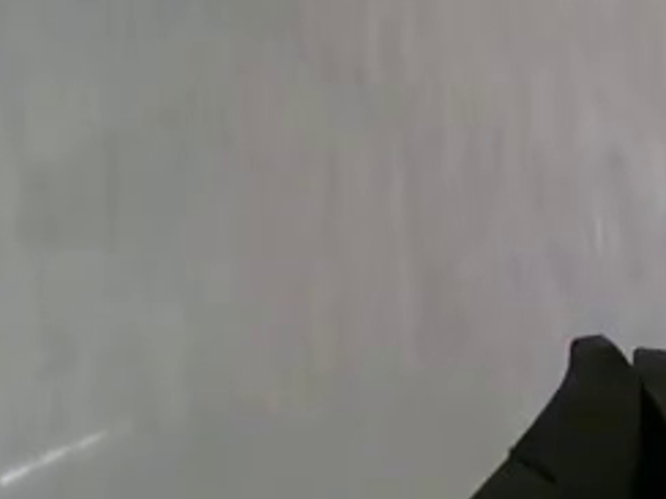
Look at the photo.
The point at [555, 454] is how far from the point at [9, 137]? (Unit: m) 0.316
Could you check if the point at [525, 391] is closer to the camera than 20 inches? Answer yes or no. yes
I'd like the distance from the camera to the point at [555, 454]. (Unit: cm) 7.3
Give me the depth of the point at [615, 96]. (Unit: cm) 25.5
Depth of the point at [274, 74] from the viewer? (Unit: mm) 309
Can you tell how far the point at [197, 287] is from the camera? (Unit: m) 0.307
